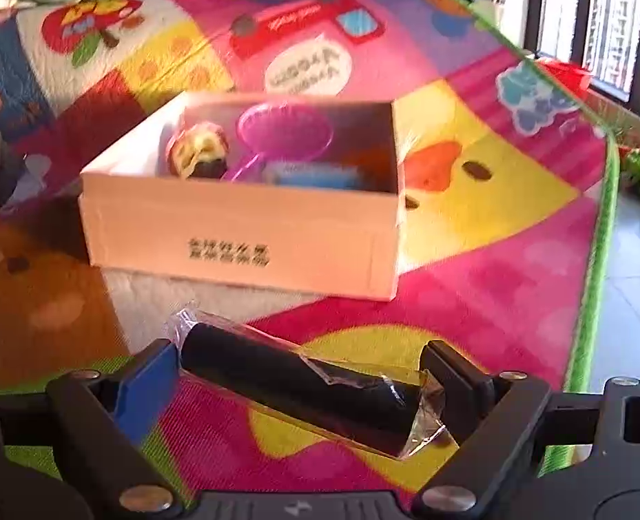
The range offset of the point at (475, 98) beyond the point at (368, 418) is 15 in.
The range offset of the point at (376, 407) beyond the point at (501, 450) is 2 in.
The range offset of the point at (108, 237) beyond the point at (507, 390) is 8 in.
The distance from the camera to the point at (538, 282) comes out to 13 in.
